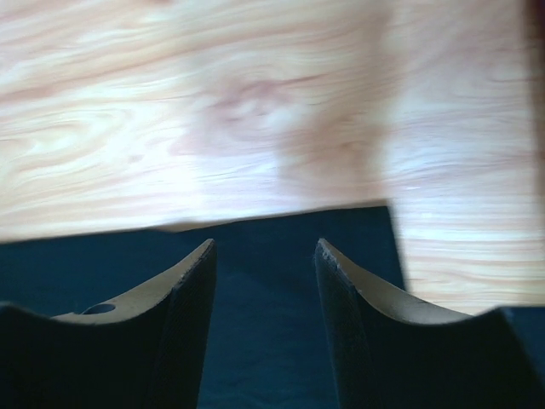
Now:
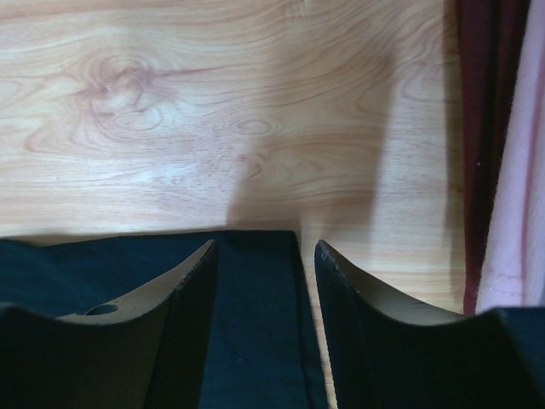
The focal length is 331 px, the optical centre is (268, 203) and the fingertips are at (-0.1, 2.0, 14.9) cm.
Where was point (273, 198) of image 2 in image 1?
[371, 179]
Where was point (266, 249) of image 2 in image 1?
[365, 224]
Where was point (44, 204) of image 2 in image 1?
[181, 197]
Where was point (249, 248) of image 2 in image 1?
[349, 224]
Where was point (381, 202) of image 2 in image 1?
[471, 175]
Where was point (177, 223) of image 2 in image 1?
[288, 206]
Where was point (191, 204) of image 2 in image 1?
[301, 189]
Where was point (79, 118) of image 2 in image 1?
[214, 124]
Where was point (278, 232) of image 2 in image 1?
[375, 207]
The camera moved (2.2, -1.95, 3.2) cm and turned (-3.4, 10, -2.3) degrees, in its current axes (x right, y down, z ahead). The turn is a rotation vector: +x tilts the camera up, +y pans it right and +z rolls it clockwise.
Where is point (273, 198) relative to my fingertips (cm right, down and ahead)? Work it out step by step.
Same point in image 1: (371, 179)
Lens distortion: small
Without the rotation = (371, 179) rotated by (3.4, -10, 2.3) degrees = (312, 163)
Disparity in x = 312 - 273 = 39 px
Pixels from centre = 312 - 268 = 44 px
Depth = (focal length * move right - pixels from centre * move ahead) / disparity = (331 * 2.2 - 44 * 3.2) / 39 = (728.2 - 140.8) / 39 = 587.4 / 39 = 15.1 cm
Right of the camera = (x - centre x) * depth / focal length = (273 - 268) * 15.1 / 331 = 0.2 cm
Down from the camera = (y - centre y) * depth / focal length = (198 - 203) * 15.1 / 331 = -0.2 cm
Offset = (right, down, depth) - fingertips = (0.2, -0.2, 15.1) - (-0.1, 2.0, 14.9) = (0.3, -2.2, 0.2) cm
Would the fingertips close on that exact spot? no
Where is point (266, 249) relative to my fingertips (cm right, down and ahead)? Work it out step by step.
Same point in image 1: (365, 224)
Lens distortion: small
Without the rotation = (365, 224) rotated by (3.4, -10, 2.3) degrees = (304, 207)
Disparity in y = 207 - 249 = -42 px
Pixels from centre = 207 - 203 = 4 px
Depth = (focal length * move down - pixels from centre * move ahead) / disparity = (331 * (-1.95) - 4 * 3.2) / (-42) = (-645.45 - 12.8) / (-42) = -658.25 / (-42) = 15.7 cm
Right of the camera = (x - centre x) * depth / focal length = (266 - 268) * 15.7 / 331 = -0.1 cm
Down from the camera = (y - centre y) * depth / focal length = (249 - 203) * 15.7 / 331 = 2.2 cm
Offset = (right, down, depth) - fingertips = (-0.1, 2.2, 15.7) - (-0.1, 2.0, 14.9) = (0.0, 0.2, 0.8) cm
Would the fingertips close on that exact spot? yes
